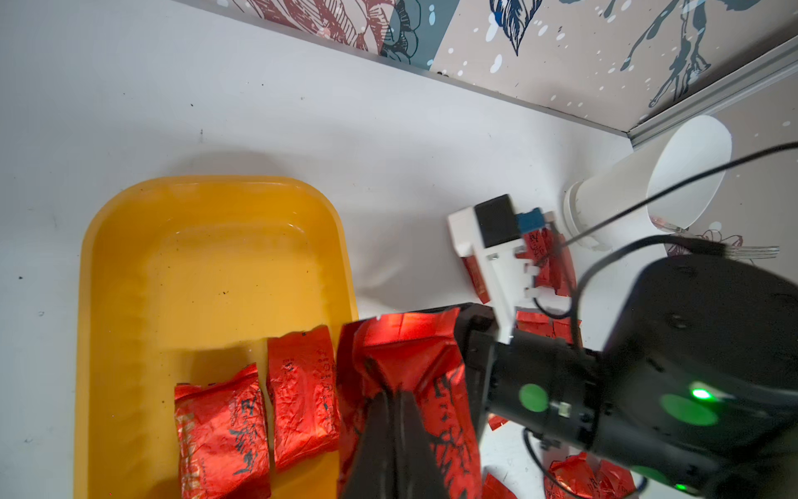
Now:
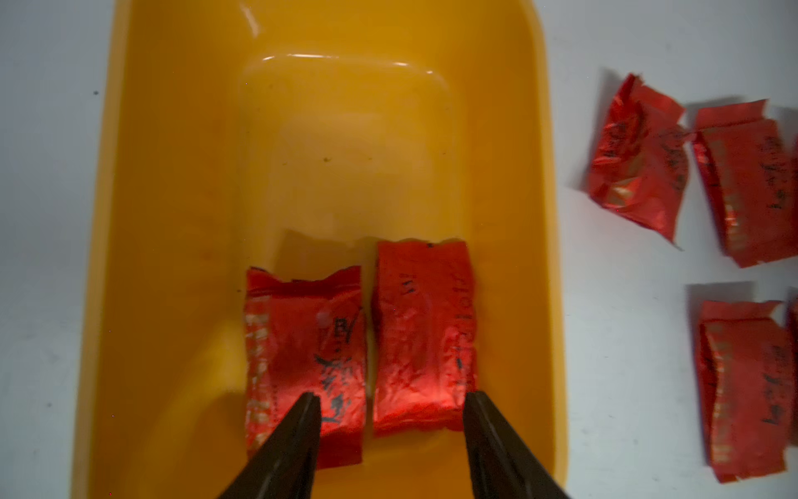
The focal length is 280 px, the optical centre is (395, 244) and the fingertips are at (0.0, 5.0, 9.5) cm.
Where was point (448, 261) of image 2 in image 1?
[315, 342]
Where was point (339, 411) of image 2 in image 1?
[250, 462]
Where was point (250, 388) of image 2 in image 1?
[183, 467]
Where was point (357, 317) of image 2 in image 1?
[256, 396]
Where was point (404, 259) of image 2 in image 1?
[286, 348]
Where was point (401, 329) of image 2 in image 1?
[287, 395]
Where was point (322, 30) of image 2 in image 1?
[213, 213]
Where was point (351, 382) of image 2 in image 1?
[256, 440]
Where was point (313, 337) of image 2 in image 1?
[227, 418]
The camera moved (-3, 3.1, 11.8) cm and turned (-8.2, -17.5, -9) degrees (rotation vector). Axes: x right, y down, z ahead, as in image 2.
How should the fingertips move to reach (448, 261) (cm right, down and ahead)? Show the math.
In image 1: (315, 342)
Lens distortion: small
Without the rotation = (315, 342) rotated by (8.2, 17.5, 9) degrees = (394, 290)
Disparity in x = 394 - 448 = -54 px
Pixels from centre = 394 - 395 = -1 px
Depth = (focal length × move right - pixels from centre × move ahead) / disparity = (280 × (-3) - (-1) × 11.8) / (-54) = (-840 - (-11.8)) / (-54) = -828.2 / (-54) = 15.3 cm
Right of the camera = (x - centre x) × depth / focal length = (448 - 395) × 15.3 / 280 = 2.9 cm
Down from the camera = (y - centre y) × depth / focal length = (261 - 244) × 15.3 / 280 = 0.9 cm
Offset = (right, down, depth) - fingertips = (2.9, 0.9, 15.3) - (0.0, 5.0, 9.5) = (2.9, -4.1, 5.8) cm
If I closed now, would that point be between the fingertips? no
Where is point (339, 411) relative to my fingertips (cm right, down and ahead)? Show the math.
In image 1: (250, 462)
Lens distortion: small, but non-square pixels can throw off triangulation
Estimated depth ≈ 13.0 cm
Right of the camera ≈ -2.6 cm
Down from the camera ≈ 7.3 cm
Offset = (right, down, depth) - fingertips = (-2.6, 7.3, 13.0) - (0.0, 5.0, 9.5) = (-2.6, 2.3, 3.5) cm
If I closed now, would that point be between the fingertips? no
